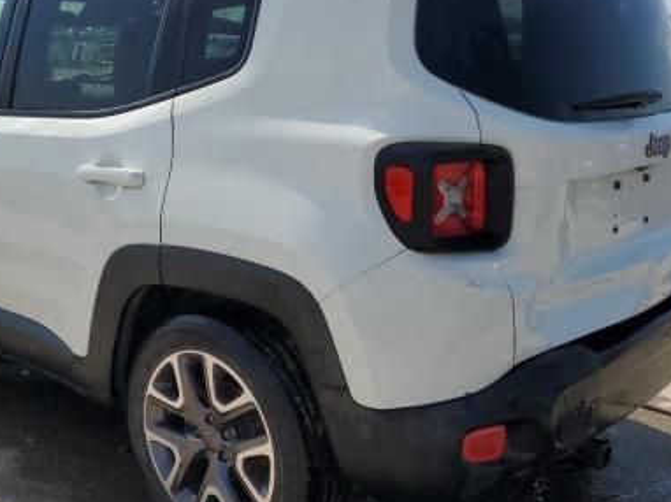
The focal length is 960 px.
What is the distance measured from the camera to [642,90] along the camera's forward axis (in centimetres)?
287

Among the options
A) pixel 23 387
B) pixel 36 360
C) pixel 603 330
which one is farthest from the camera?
pixel 23 387

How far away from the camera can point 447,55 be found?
2378 millimetres

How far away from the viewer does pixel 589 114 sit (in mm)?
2586

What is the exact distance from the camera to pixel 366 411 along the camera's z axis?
237 cm

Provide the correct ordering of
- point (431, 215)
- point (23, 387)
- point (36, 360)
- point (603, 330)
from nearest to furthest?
point (431, 215), point (603, 330), point (36, 360), point (23, 387)

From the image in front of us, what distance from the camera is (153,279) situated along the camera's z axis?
8.98 ft

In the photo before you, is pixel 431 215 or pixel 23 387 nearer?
pixel 431 215

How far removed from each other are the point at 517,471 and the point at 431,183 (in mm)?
768

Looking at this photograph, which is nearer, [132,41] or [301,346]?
[301,346]

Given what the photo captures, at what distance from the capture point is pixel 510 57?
246 centimetres

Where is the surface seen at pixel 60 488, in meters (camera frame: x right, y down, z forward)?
(-0.98, 0.85, 3.31)

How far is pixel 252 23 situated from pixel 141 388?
3.79 ft

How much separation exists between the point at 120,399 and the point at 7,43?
4.36 feet

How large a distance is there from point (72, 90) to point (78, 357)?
871 mm

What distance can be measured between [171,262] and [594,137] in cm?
118

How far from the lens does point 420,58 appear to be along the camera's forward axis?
92.7 inches

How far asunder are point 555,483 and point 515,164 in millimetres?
1585

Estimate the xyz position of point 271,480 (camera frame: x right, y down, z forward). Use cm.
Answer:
(-18, 64, 262)

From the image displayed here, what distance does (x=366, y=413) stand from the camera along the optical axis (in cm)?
236

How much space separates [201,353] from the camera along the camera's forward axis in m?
2.71

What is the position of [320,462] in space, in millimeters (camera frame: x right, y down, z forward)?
(-41, 575, 2576)

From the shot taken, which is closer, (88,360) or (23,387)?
(88,360)
